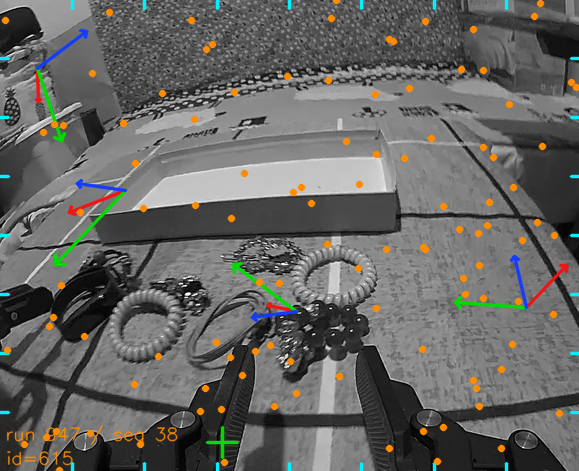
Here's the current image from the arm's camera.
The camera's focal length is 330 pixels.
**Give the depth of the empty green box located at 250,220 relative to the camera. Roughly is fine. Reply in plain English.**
In this image, the depth of the empty green box located at 250,220 is roughly 255 mm.

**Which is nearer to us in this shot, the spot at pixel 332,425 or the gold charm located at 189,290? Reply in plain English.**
Between the spot at pixel 332,425 and the gold charm located at 189,290, the lens is nearest to the spot at pixel 332,425.

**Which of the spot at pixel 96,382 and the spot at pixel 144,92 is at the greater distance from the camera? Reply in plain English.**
Of the spot at pixel 96,382 and the spot at pixel 144,92, the one farther from the camera is the spot at pixel 144,92.

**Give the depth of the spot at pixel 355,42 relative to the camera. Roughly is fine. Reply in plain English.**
The range from the camera to the spot at pixel 355,42 is 1287 mm.

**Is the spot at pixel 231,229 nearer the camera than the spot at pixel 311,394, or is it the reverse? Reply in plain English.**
Weighing the spot at pixel 231,229 against the spot at pixel 311,394 for camera distance, the nearer is the spot at pixel 311,394.

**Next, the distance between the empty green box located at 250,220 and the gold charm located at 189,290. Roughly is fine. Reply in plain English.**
distance from the empty green box located at 250,220 to the gold charm located at 189,290 is roughly 75 mm

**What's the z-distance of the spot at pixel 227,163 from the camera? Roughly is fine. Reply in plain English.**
The distance from the camera to the spot at pixel 227,163 is 392 mm.

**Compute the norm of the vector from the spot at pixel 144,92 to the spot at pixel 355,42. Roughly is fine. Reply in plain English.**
The spot at pixel 144,92 and the spot at pixel 355,42 are 1014 mm apart.

